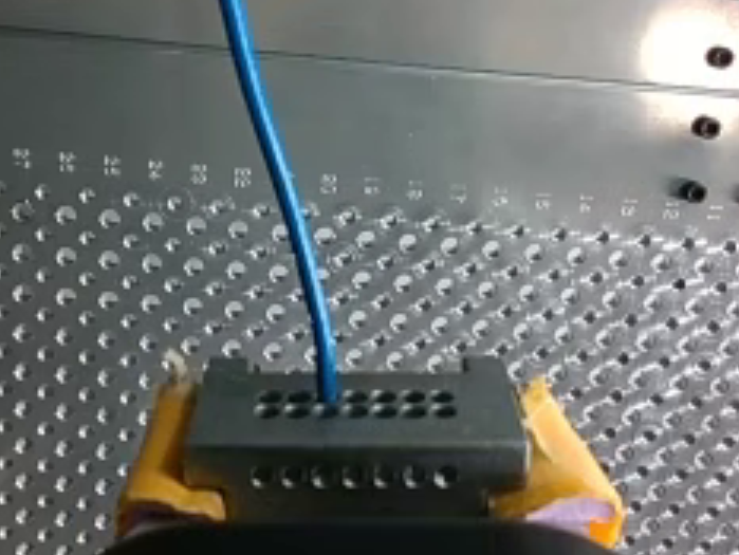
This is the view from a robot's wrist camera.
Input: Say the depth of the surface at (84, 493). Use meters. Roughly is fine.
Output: 0.48 meters, roughly.
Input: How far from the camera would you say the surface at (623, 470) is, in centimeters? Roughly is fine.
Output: Around 49 centimeters.
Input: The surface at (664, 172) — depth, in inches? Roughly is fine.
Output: It's roughly 17 inches from the lens.
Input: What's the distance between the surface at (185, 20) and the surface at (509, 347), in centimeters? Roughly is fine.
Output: It's about 21 centimeters.
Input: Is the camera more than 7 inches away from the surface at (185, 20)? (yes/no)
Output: yes
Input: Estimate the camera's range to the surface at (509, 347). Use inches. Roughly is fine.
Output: Close to 18 inches.
